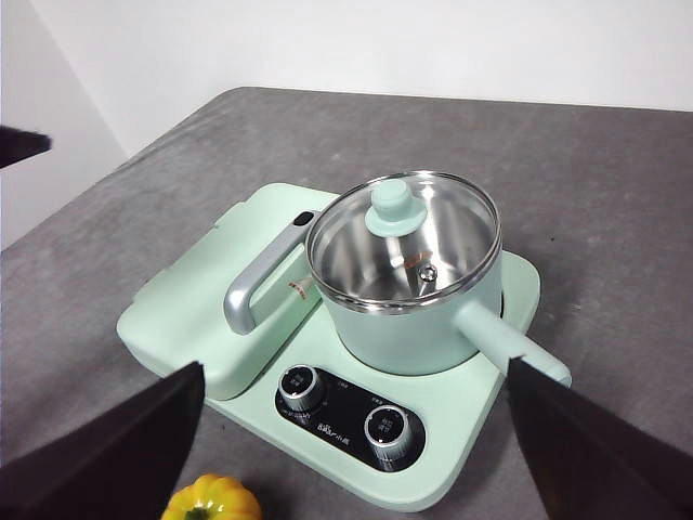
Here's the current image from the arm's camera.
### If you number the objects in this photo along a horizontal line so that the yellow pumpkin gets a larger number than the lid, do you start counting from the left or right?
right

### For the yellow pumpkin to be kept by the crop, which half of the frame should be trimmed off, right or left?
right

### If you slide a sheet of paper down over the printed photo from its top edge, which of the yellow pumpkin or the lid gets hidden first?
the lid

